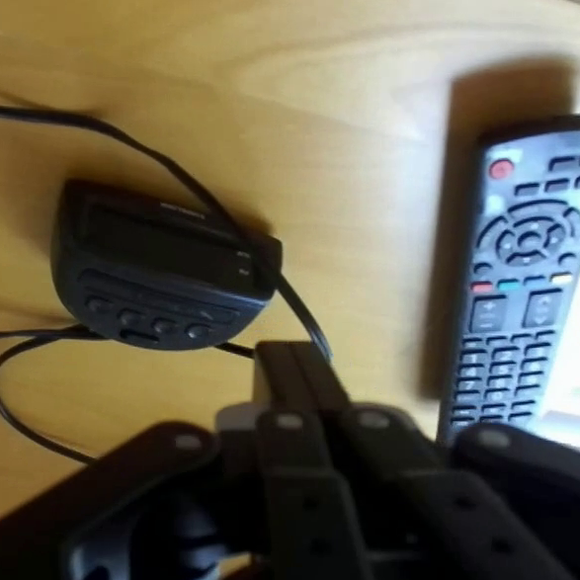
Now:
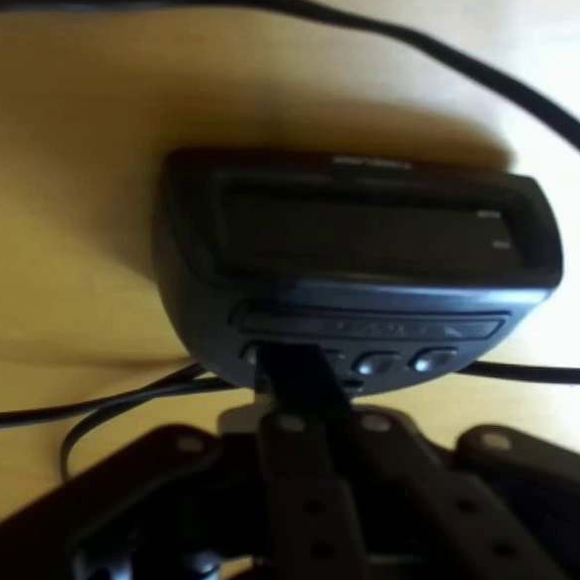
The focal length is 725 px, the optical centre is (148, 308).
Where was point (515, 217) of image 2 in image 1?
[256, 259]
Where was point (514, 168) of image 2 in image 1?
[272, 233]
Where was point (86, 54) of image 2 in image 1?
[15, 140]
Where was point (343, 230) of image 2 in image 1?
[142, 254]
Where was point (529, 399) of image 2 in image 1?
hidden
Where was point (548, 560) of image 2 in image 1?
on the gripper
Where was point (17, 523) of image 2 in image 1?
on the gripper
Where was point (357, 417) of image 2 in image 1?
on the gripper
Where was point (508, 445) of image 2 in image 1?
on the gripper
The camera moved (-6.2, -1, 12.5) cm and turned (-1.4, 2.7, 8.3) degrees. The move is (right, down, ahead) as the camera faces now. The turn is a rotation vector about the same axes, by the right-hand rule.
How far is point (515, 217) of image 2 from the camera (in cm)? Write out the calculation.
Same point in image 1: (256, 259)
Lens distortion: small
With the camera's turn undone = (256, 259) rotated by (1.4, -2.7, -8.3) degrees = (212, 229)
Disparity in x = 212 - 515 = -303 px
Pixels from centre = 212 - 148 = 64 px
Depth = (focal length * move right - pixels from centre * move ahead) / disparity = (725 * (-6.2) - 64 * 12.5) / (-303) = (-4495 - 800) / (-303) = -5295 / (-303) = 17.5 cm
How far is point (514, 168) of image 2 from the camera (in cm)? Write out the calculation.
Same point in image 1: (272, 233)
Lens distortion: small
With the camera's turn undone = (272, 233) rotated by (1.4, -2.7, -8.3) degrees = (224, 201)
Disparity in x = 224 - 514 = -290 px
Pixels from centre = 224 - 148 = 76 px
Depth = (focal length * move right - pixels from centre * move ahead) / disparity = (725 * (-6.2) - 76 * 12.5) / (-290) = (-4495 - 950) / (-290) = -5445 / (-290) = 18.8 cm
